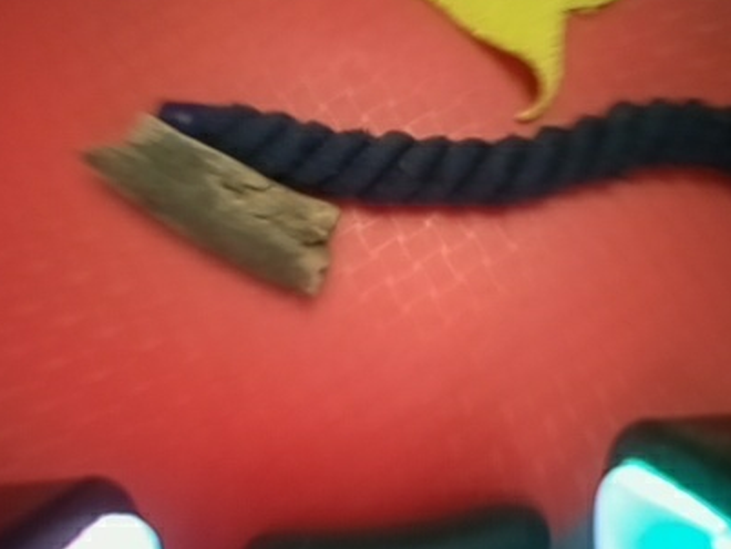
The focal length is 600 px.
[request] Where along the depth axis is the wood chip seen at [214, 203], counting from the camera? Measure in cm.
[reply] 15.3 cm
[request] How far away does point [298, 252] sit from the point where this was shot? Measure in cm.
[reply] 15.3 cm
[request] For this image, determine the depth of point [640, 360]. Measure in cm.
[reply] 16.1 cm
